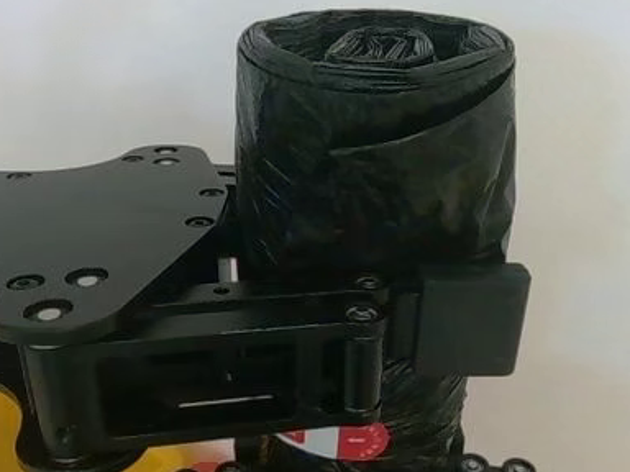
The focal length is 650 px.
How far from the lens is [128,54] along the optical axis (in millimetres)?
302

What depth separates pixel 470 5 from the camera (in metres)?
0.21

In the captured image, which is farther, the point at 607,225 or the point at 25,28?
the point at 25,28

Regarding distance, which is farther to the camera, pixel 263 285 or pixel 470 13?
pixel 470 13

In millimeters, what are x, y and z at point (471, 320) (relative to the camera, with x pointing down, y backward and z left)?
(15, -112, -28)

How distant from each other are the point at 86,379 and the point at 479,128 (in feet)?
0.23

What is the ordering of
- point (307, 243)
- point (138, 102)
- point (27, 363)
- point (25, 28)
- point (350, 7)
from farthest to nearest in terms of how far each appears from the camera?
1. point (25, 28)
2. point (138, 102)
3. point (350, 7)
4. point (307, 243)
5. point (27, 363)

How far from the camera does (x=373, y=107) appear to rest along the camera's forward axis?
0.10 meters

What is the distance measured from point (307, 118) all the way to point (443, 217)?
2.8cm

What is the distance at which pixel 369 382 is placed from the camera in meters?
0.10

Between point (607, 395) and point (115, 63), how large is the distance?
0.26 meters

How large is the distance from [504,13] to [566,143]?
45 mm

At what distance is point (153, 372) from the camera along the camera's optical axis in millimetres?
101

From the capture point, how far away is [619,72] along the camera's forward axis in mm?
194

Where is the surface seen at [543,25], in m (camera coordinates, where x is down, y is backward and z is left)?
(-0.065, -0.201, -0.070)

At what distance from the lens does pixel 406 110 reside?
0.10 metres

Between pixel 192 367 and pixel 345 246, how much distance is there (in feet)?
0.10

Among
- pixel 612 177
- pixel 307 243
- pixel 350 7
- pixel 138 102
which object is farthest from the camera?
pixel 138 102

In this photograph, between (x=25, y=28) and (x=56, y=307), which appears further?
(x=25, y=28)

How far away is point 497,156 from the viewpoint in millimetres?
108

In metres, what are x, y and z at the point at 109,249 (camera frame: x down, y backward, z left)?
(0.002, -0.098, 0.031)

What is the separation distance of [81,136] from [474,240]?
275mm

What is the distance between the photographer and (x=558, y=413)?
23.4 centimetres
